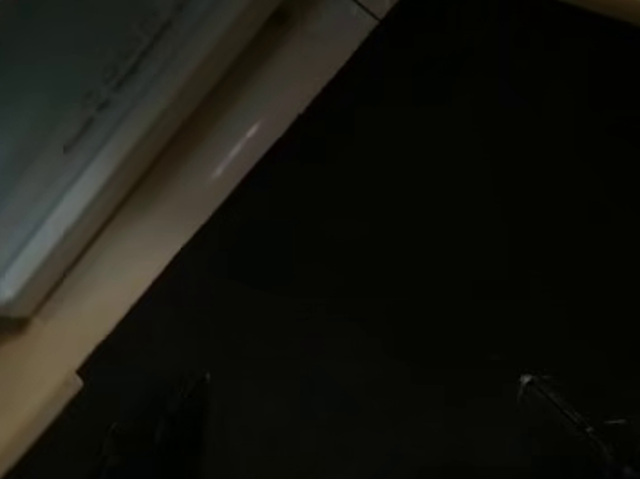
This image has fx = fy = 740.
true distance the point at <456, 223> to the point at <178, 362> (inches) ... 10.5
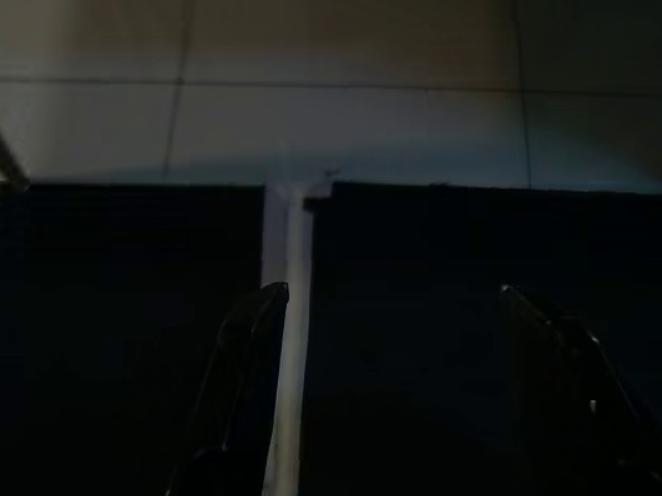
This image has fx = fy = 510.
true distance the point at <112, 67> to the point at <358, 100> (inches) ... 15.1
